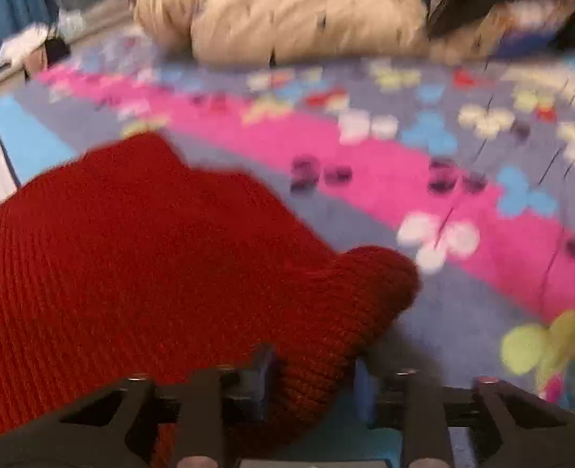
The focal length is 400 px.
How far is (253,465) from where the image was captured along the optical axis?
0.196 ft

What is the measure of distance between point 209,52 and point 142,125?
24.1 cm

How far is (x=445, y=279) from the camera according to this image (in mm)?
252

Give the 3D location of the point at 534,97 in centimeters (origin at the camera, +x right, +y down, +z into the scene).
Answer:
(35.0, -20.4, 46.1)

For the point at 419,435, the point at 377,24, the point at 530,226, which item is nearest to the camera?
the point at 419,435

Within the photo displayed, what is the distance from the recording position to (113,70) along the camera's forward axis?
93.7 centimetres

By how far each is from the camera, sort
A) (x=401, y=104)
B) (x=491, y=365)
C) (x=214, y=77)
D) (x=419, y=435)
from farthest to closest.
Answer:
(x=214, y=77) > (x=401, y=104) > (x=491, y=365) > (x=419, y=435)

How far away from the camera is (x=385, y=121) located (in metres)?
0.43

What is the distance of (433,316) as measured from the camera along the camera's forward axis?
0.23 m

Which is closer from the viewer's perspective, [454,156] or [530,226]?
[530,226]

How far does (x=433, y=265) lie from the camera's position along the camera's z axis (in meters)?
0.26

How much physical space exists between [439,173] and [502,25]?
39.5 centimetres

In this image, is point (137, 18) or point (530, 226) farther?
point (137, 18)

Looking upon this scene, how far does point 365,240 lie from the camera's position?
0.29 m

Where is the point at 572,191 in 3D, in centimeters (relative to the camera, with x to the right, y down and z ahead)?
(27.3, -4.6, 30.7)

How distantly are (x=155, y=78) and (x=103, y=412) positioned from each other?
2.709ft

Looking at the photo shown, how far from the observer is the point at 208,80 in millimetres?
678

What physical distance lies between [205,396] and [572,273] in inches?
10.96

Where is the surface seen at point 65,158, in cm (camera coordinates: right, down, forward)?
(-33.8, -11.7, 52.3)

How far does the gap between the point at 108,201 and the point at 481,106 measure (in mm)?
441

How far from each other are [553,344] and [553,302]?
3.6 cm

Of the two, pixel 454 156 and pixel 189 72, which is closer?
pixel 454 156

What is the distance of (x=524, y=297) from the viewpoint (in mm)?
230
